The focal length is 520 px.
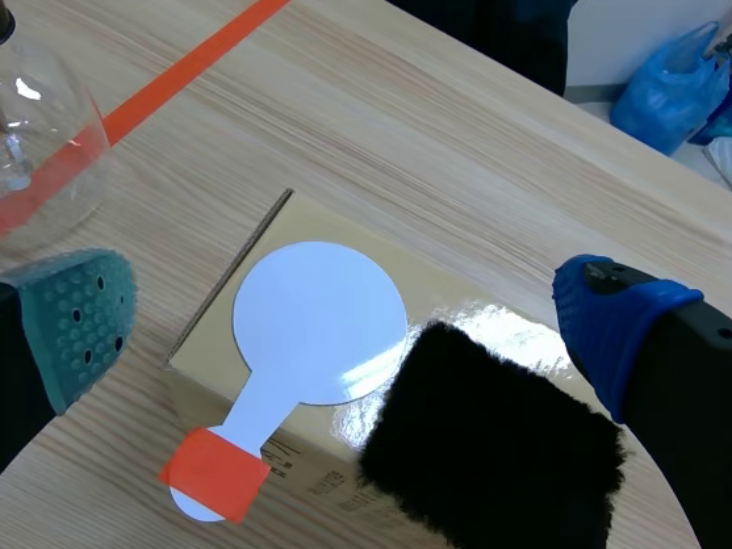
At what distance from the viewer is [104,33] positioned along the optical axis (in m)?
0.396

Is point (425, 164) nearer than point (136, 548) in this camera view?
No

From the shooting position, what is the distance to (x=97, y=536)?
0.810 feet

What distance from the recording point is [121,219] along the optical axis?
0.326 m

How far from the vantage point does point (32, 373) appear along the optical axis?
8.9 centimetres

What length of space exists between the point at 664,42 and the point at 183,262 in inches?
69.81

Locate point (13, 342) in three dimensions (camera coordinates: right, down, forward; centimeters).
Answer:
(-5.6, 1.1, 8.5)

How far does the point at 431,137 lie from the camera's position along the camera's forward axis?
1.407 feet

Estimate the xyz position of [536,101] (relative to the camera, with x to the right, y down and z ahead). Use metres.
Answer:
(0.167, -0.169, 0.489)

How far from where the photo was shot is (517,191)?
0.423m

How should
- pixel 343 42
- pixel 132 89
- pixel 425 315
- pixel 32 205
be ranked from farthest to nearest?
pixel 343 42 > pixel 132 89 > pixel 32 205 > pixel 425 315

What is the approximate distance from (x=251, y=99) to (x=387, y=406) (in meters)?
0.293

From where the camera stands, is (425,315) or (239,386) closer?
(239,386)

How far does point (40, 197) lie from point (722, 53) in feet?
6.312

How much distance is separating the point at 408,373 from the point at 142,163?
0.248m

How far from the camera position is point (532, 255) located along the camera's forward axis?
1.292ft

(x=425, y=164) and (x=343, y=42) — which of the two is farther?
(x=343, y=42)

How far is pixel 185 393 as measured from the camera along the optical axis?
0.205 meters

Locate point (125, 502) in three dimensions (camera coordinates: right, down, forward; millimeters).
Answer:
(-116, 111, 256)

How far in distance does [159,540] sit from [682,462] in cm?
24.8

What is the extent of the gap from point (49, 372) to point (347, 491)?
0.158 m

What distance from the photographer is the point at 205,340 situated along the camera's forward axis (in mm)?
198

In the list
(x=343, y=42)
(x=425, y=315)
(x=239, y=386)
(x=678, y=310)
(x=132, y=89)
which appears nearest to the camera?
(x=678, y=310)
